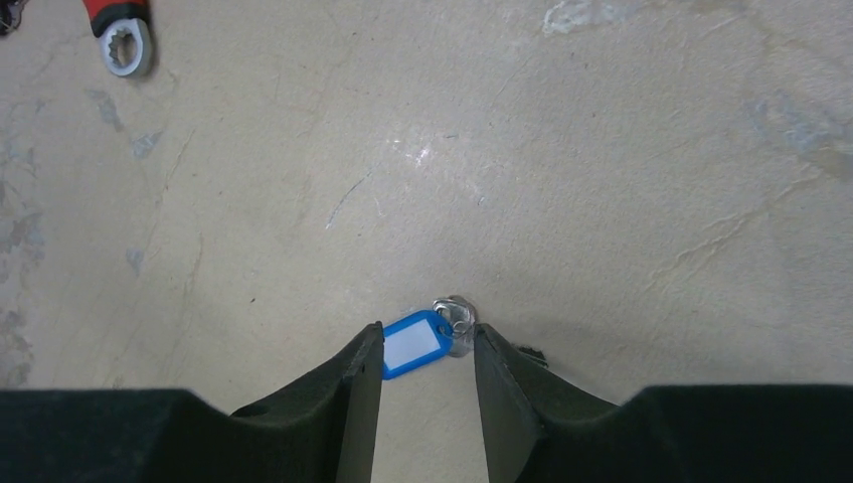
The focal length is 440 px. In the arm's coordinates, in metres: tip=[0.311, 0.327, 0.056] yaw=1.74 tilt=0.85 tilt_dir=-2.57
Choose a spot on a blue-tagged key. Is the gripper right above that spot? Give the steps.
Blue-tagged key: pixel (431, 334)
Spot straight below the gripper: (468, 305)
Error right in the picture ≈ -0.016 m
Error up in the picture ≈ -0.014 m
Picture right, in the arm's axes = (cos(yaw), sin(yaw)) = (cos(1.74), sin(1.74)) = (-0.168, 0.986)
Picture up, in the arm's axes = (-sin(yaw), cos(yaw)) = (-0.986, -0.168)
Move = error right × picture right + error up × picture up = -0.016 × (-0.168, 0.986) + (-0.014) × (-0.986, -0.168) = (0.016, -0.013) m
New position = tip + move = (0.311, 0.327) + (0.016, -0.013) = (0.327, 0.314) m
Distance to move = √(0.016² + (-0.013)²) = 0.021 m
Lined up (within 0.02 m)? 0.021 ≥ 0.02, so no
